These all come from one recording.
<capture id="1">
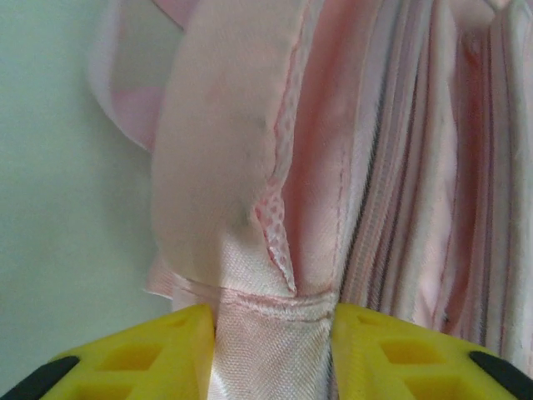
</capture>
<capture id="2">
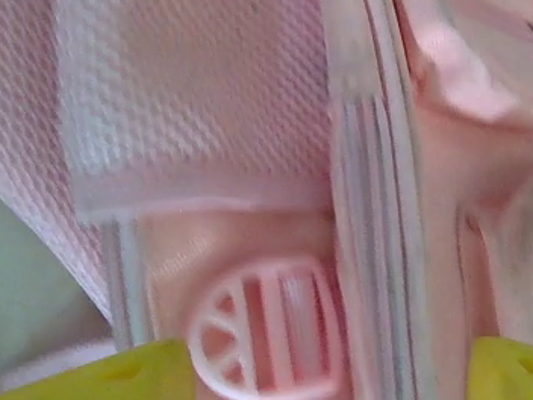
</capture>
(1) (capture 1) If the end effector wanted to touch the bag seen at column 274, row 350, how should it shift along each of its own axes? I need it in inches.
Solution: 0.0 in right, 0.1 in down and 0.3 in back
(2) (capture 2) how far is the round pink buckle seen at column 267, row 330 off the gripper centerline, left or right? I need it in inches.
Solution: 0.5 in left
